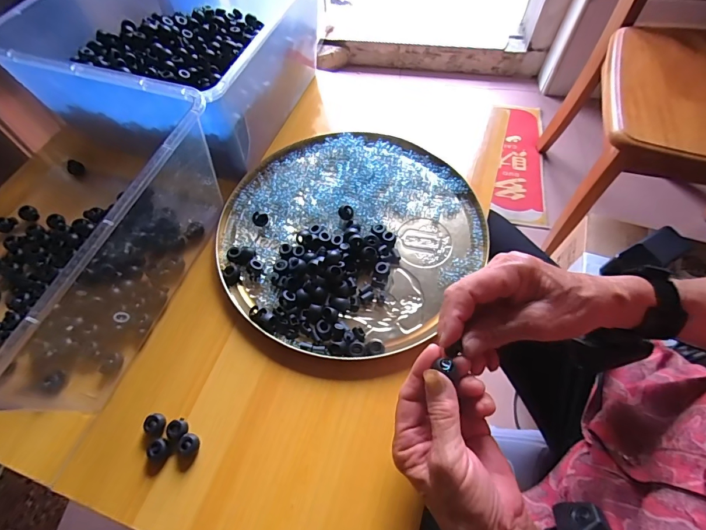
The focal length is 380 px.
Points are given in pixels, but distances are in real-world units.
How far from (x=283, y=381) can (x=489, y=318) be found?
7.71 inches

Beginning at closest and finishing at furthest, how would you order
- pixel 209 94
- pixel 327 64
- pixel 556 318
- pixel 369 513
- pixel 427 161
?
pixel 556 318, pixel 369 513, pixel 209 94, pixel 427 161, pixel 327 64

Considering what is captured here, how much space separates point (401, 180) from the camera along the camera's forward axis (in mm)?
461

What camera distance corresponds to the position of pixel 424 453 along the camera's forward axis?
0.272 m

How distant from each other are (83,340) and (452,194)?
0.422 meters

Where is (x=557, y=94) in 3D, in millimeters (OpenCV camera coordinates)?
(748, -624, 1371)

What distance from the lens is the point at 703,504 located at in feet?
0.784

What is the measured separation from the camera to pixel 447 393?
270 millimetres

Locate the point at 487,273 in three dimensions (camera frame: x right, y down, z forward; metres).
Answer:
(0.101, 0.006, 0.282)

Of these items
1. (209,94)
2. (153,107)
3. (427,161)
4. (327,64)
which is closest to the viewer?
(209,94)

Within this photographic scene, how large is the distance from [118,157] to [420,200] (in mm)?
386

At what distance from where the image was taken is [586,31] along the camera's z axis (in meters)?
1.184

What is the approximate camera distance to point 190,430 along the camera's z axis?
1.103 feet

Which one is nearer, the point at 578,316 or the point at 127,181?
the point at 578,316

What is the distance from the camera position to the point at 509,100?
1391 millimetres

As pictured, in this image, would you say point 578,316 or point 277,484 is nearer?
point 578,316

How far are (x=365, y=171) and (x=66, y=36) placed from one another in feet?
1.361

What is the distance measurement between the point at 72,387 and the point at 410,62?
1439mm

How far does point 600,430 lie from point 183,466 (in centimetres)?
36.8

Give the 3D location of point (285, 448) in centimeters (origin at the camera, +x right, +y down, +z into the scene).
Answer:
(-5.8, 15.9, 32.6)

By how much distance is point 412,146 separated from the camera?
0.488m

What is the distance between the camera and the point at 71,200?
49.8cm

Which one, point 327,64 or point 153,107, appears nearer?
point 153,107
